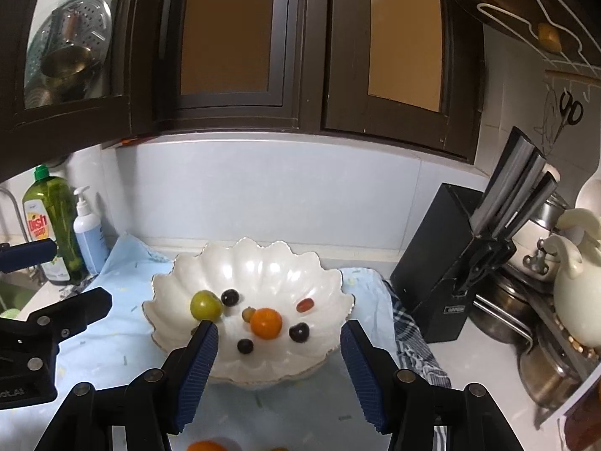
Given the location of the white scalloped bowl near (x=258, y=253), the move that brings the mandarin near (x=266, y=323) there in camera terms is 2 centimetres left, 9 centimetres up and 12 centimetres forward.
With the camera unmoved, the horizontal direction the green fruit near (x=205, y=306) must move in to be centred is right.
